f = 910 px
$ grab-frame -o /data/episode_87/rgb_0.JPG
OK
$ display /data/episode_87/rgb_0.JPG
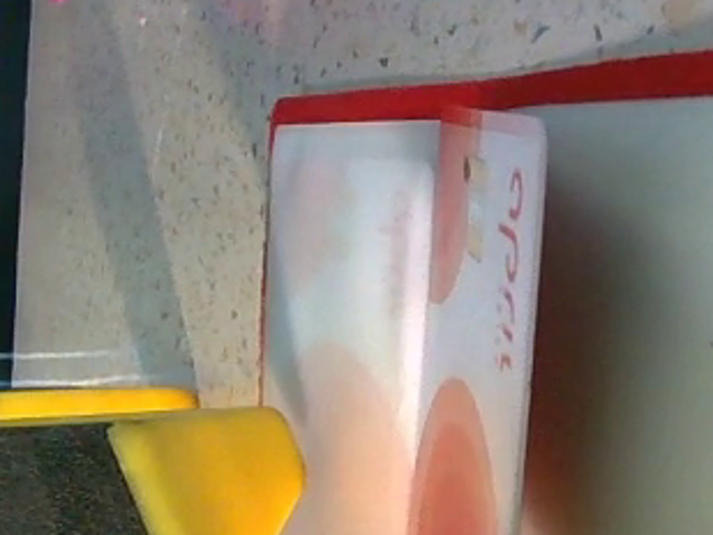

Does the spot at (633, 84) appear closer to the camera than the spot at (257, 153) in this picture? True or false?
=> true
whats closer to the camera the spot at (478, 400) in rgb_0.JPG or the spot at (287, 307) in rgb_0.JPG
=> spot at (478, 400) in rgb_0.JPG
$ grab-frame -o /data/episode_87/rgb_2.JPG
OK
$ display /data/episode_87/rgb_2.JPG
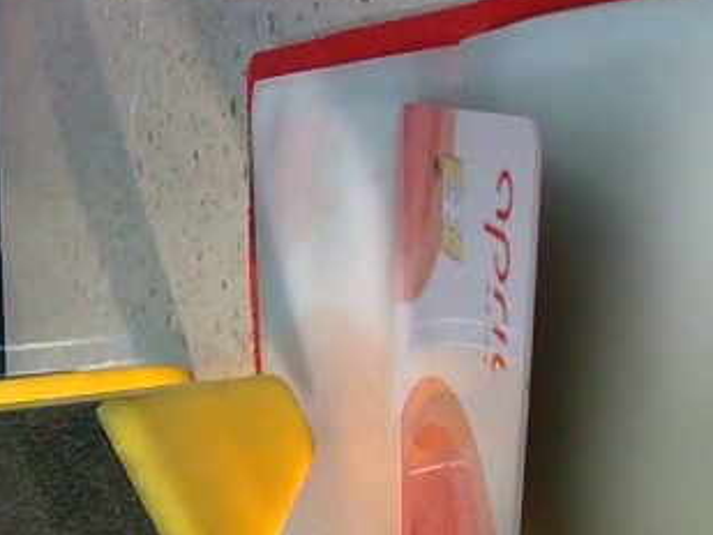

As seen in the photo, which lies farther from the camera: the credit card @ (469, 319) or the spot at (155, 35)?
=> spot at (155, 35)
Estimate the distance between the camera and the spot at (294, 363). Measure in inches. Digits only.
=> 6.7
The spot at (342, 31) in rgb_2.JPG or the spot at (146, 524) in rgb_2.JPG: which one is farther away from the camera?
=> spot at (342, 31) in rgb_2.JPG
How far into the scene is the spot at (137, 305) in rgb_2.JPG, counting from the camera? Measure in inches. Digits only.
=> 11.1
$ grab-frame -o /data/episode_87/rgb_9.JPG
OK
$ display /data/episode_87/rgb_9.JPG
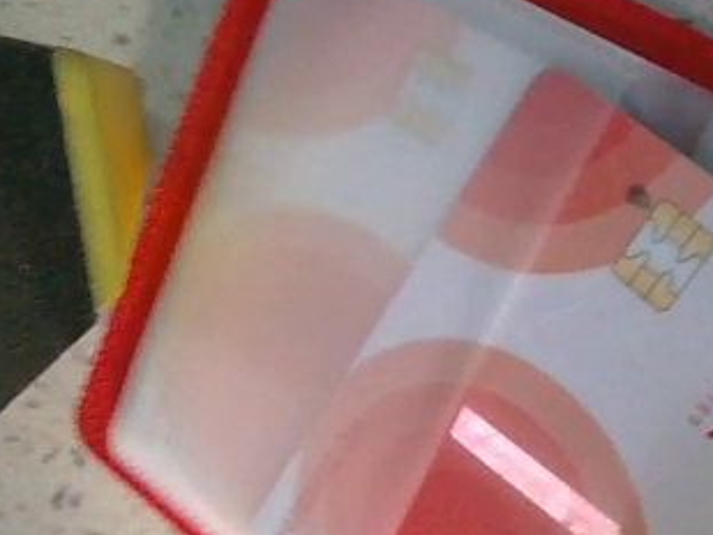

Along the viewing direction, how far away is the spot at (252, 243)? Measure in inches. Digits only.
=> 5.6
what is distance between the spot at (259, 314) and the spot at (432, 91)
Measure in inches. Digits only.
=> 1.7
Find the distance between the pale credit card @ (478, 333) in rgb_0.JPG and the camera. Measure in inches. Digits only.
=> 4.1
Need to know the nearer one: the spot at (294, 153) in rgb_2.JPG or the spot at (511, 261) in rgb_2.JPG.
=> spot at (511, 261) in rgb_2.JPG
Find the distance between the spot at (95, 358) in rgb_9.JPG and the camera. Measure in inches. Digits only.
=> 6.6
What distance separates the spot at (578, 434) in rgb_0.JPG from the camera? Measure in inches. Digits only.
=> 4.2
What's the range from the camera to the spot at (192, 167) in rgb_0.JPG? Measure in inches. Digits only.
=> 10.2
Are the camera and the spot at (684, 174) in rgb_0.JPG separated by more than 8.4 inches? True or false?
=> false
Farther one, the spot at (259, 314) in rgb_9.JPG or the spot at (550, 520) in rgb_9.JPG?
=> spot at (259, 314) in rgb_9.JPG
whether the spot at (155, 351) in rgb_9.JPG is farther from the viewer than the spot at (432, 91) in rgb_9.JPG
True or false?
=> true
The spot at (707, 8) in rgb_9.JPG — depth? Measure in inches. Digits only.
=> 4.3
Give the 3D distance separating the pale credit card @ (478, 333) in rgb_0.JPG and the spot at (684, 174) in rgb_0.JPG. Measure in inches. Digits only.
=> 1.2
